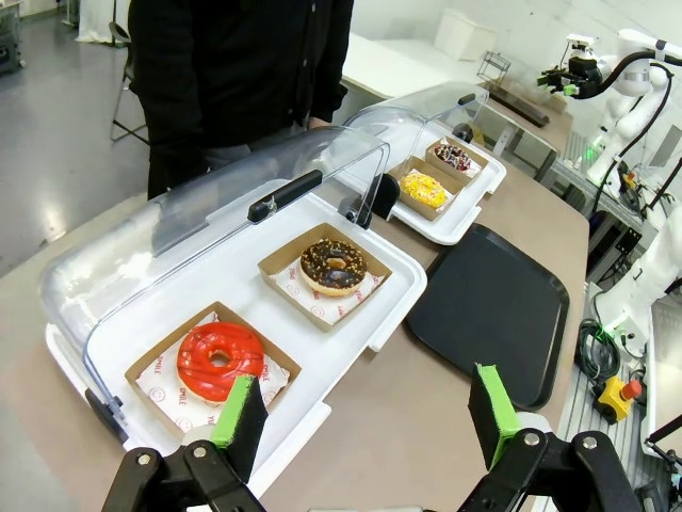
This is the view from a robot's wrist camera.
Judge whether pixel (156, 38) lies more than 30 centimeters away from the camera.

Yep.

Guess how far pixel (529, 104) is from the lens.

145.9 centimeters.

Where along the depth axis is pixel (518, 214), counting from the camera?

84.1 centimeters.

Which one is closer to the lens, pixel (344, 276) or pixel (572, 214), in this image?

Pixel (344, 276).

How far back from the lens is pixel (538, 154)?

139.4 centimeters.

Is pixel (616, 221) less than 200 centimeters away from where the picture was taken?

Yep.

